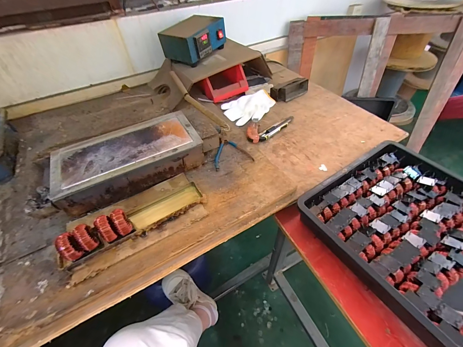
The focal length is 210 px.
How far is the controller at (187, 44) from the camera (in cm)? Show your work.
Opposite edges: (158, 37), (226, 37)
Actual size across the view ≈ 25.4 cm
Size in the image = 226 - 158 = 68 px
Distance from the camera = focal length * actual size / size in the image = 210 * 25.4 / 68 = 78.4 cm
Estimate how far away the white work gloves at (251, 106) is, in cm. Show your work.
Opposite edges: (227, 117), (273, 99)
Actual size across the view ≈ 18.4 cm
Size in the image = sqrt((273 - 227)^2 + (117 - 99)^2) = 49 px
Distance from the camera = focal length * actual size / size in the image = 210 * 18.4 / 49 = 78.9 cm
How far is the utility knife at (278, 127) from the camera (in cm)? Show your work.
Opposite edges: (259, 139), (293, 118)
Actual size across the view ≈ 13.5 cm
Size in the image = sqrt((293 - 259)^2 + (139 - 118)^2) = 40 px
Distance from the camera = focal length * actual size / size in the image = 210 * 13.5 / 40 = 70.9 cm
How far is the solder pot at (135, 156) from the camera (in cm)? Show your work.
Opposite edges: (48, 190), (202, 139)
Actual size across the view ≈ 41.7 cm
Size in the image = sqrt((202 - 48)^2 + (190 - 139)^2) = 162 px
Distance from the camera = focal length * actual size / size in the image = 210 * 41.7 / 162 = 54.1 cm
